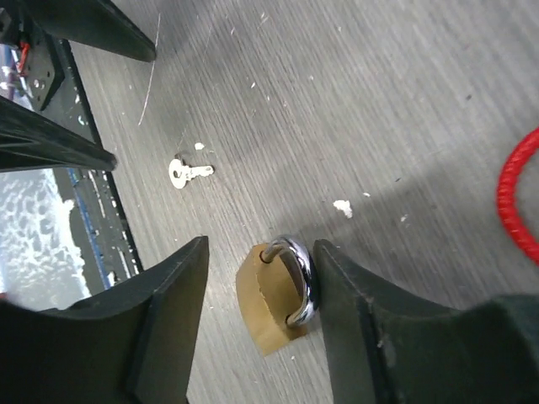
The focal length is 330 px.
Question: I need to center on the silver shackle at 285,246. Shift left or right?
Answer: Right

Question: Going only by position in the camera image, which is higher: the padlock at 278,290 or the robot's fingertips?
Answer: The robot's fingertips

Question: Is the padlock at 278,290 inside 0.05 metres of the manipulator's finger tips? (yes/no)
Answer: Yes

